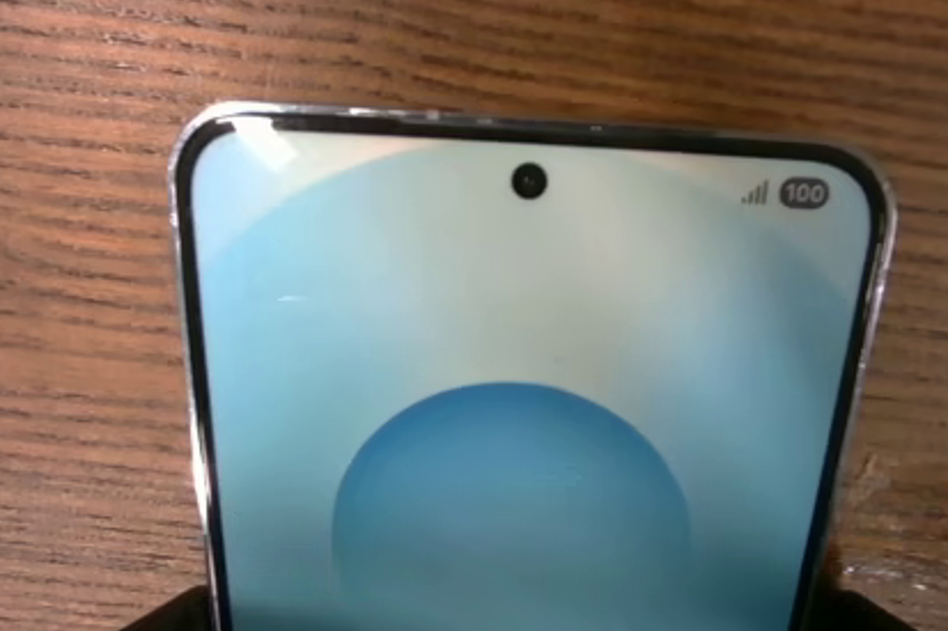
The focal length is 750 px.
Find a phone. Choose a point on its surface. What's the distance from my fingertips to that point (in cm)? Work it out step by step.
Where the fingertips would meet: pixel (529, 628), depth ≈ 9.5 cm
Phone: pixel (531, 315), depth ≈ 7.8 cm
Ahead = object depth - fingertip depth = 7.8 - 9.5 = -1.7 cm
Right of the fingertips ≈ 0.0 cm
Down from the fingertips ≈ -3.9 cm
Distance = √(ahead² + right² + down²) = √((-1.7)² + 0.0² + (-3.9)²) = 4.3 cm
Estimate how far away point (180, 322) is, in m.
0.085
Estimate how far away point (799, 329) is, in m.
0.080
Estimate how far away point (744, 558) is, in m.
0.089
